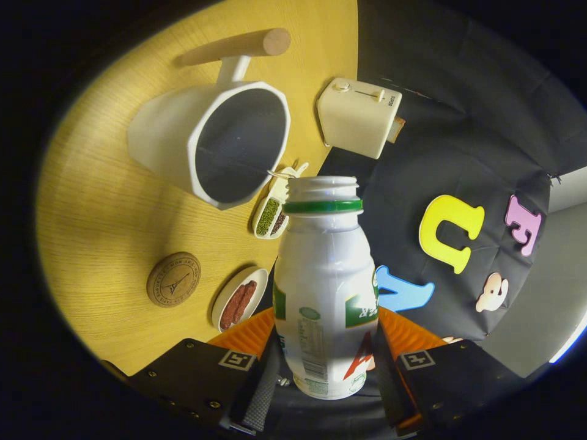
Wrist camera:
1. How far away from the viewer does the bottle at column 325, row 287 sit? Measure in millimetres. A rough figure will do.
81 millimeters
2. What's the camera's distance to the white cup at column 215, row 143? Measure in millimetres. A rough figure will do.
124 millimeters
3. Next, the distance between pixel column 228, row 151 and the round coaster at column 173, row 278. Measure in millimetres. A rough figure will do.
192 millimeters
